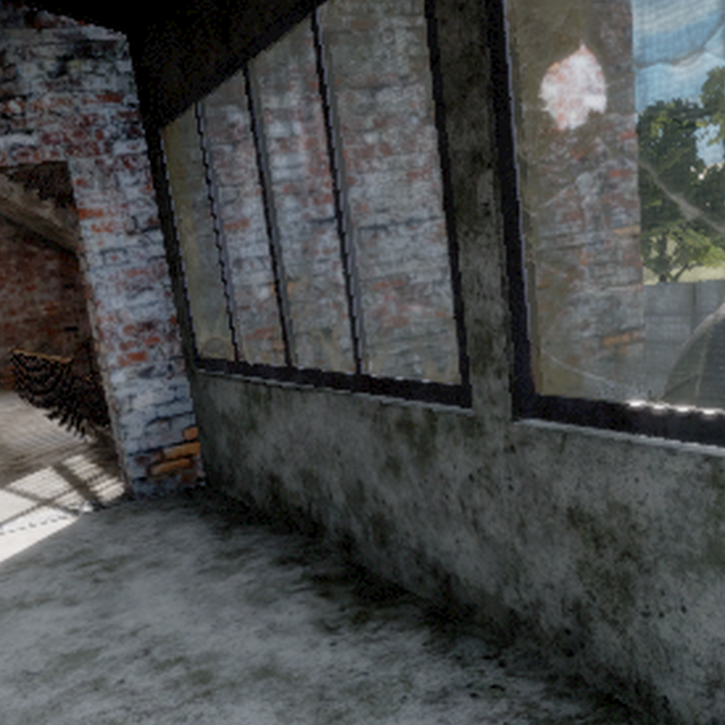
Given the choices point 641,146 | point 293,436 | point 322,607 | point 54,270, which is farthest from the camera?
point 641,146

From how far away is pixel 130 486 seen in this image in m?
5.58

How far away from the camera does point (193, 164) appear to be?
18.6 feet

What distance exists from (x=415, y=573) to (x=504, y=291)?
1.31 m

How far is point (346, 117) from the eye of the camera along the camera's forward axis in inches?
244

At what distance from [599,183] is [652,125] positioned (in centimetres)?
2585

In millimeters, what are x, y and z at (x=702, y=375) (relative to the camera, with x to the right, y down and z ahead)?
(2359, 144, 6340)

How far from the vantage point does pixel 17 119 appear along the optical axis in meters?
5.12

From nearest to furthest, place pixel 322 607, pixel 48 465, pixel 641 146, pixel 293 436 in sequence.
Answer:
pixel 322 607, pixel 293 436, pixel 48 465, pixel 641 146

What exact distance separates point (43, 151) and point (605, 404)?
4071 mm

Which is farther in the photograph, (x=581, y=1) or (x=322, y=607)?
(x=581, y=1)

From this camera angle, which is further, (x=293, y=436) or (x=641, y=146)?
(x=641, y=146)

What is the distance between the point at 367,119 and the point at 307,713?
183 inches

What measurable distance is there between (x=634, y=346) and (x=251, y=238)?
360 cm

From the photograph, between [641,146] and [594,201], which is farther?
[641,146]

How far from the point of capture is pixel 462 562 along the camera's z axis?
3.09 metres

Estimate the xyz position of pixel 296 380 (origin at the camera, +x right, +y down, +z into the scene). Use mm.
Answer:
(-337, 107, 4138)

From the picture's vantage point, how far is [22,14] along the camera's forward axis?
5.13 metres

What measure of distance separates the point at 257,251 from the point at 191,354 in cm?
89

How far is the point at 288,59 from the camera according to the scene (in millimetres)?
5975

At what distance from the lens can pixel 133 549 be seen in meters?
4.46

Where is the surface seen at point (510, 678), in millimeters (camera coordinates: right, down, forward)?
(468, 1024, 2664)

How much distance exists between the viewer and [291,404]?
166 inches
